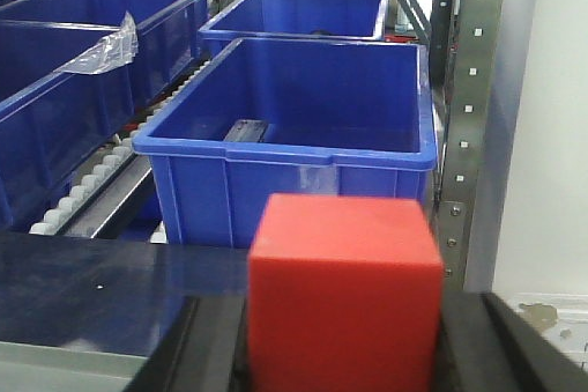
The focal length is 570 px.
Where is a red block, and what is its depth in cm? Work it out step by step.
Position in the image: (347, 270)
Edge pixels: (249, 304), (438, 312)
Span in pixels = √((438 − 249)² + (312 − 304)²) = 189 px
Actual span ≈ 3.2 cm
Distance = focal length × actual span ÷ span in pixels = 570 × 3.2 ÷ 189 = 9.7 cm
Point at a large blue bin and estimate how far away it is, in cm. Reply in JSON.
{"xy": [168, 9], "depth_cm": 119.8}
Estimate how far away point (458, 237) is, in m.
0.776
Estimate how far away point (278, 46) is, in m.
1.017
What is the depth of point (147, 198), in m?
0.869
